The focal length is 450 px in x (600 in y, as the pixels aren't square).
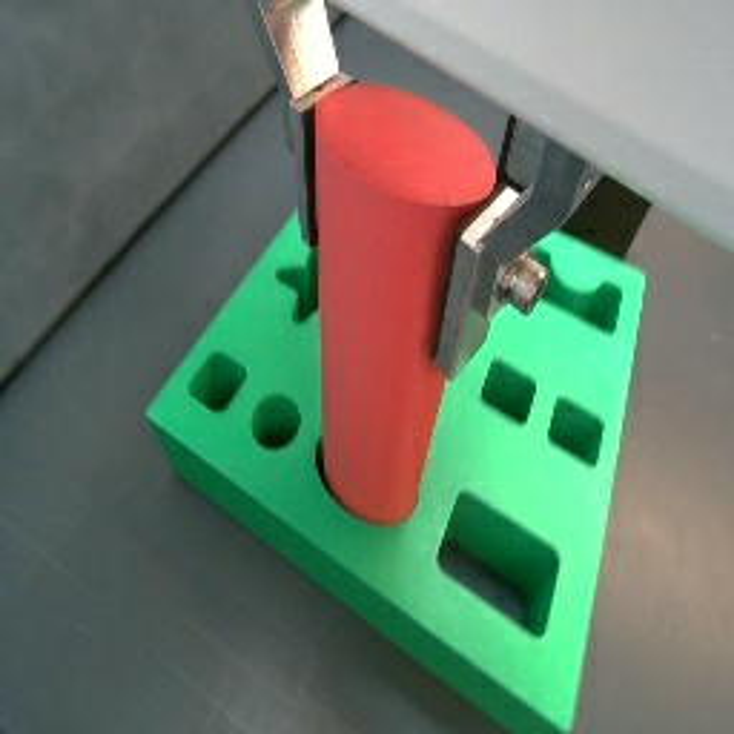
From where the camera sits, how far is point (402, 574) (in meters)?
0.205

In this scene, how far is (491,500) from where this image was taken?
22.3 cm

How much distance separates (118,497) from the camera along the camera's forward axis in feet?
0.875

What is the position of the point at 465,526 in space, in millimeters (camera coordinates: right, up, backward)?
(58, -63, -243)

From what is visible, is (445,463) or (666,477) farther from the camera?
(666,477)

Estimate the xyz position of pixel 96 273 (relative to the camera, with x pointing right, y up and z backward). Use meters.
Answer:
(-0.200, 0.055, -0.340)

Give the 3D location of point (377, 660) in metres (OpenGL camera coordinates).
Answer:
(0.010, -0.113, -0.231)

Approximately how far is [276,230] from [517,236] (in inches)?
11.74

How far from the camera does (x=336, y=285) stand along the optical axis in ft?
0.466

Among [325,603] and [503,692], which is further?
[325,603]

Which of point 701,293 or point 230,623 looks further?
point 701,293

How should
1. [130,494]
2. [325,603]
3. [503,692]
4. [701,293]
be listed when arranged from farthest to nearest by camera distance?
1. [701,293]
2. [130,494]
3. [325,603]
4. [503,692]

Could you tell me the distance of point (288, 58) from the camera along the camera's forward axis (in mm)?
131

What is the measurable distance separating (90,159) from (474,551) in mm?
349

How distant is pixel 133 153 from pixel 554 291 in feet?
1.106

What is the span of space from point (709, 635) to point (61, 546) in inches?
14.27

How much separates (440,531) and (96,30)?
38.3 centimetres

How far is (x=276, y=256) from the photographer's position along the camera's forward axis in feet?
0.976

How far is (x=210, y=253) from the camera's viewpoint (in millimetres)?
362

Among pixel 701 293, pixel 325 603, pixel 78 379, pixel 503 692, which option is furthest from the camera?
pixel 701 293

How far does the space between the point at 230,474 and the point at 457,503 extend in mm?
117

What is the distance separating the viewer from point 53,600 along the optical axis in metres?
0.239

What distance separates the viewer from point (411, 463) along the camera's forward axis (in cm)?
19.0
